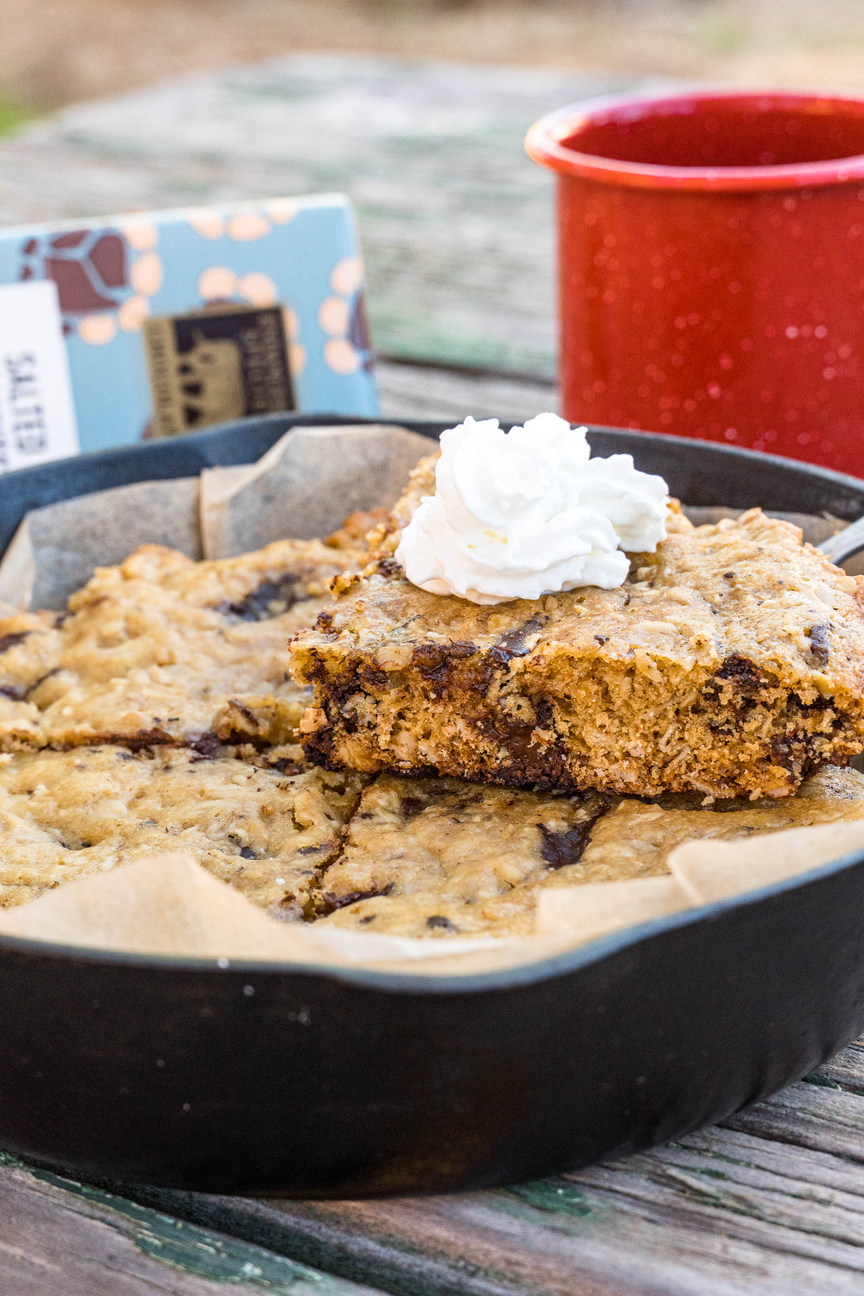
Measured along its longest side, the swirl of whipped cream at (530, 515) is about 4.9cm.
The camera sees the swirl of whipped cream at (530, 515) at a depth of 36.9cm.
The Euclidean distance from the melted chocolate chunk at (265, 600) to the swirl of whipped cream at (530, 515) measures 8.7cm.
